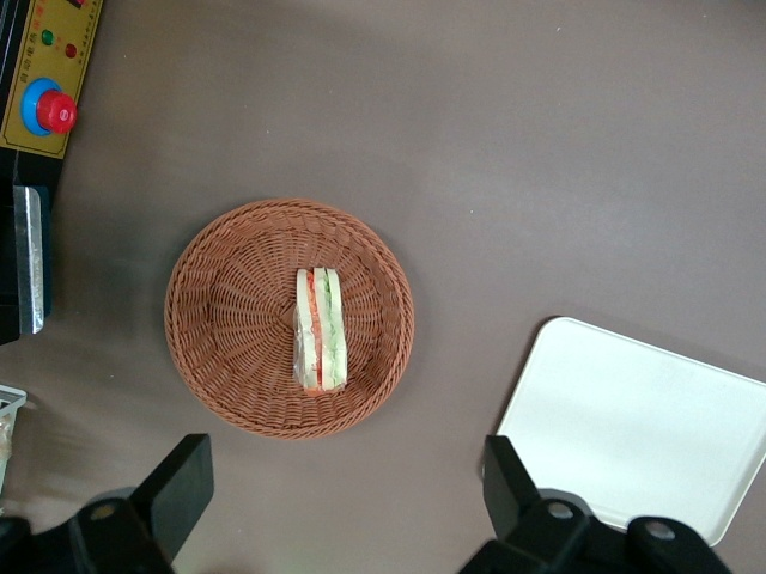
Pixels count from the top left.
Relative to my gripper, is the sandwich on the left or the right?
left
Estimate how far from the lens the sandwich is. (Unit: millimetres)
499 millimetres
